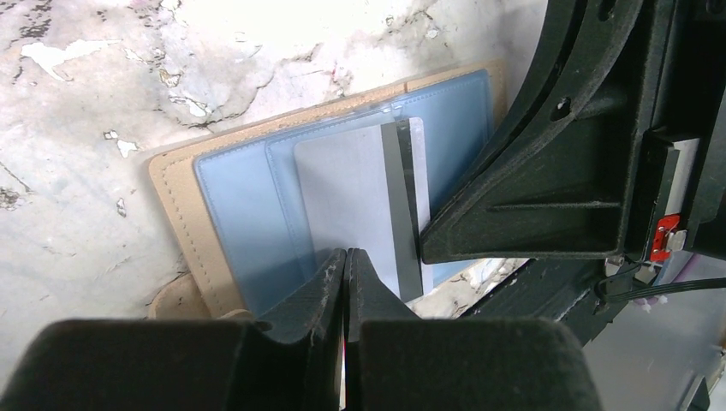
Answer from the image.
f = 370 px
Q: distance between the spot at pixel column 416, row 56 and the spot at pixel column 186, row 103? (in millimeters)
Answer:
94 mm
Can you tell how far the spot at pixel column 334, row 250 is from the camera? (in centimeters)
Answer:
14.1 cm
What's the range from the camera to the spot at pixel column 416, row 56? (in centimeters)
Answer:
15.8 cm
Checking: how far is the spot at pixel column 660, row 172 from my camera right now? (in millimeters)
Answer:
125 mm
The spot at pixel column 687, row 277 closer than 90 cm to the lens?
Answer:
yes
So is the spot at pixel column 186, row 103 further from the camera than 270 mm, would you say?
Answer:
no
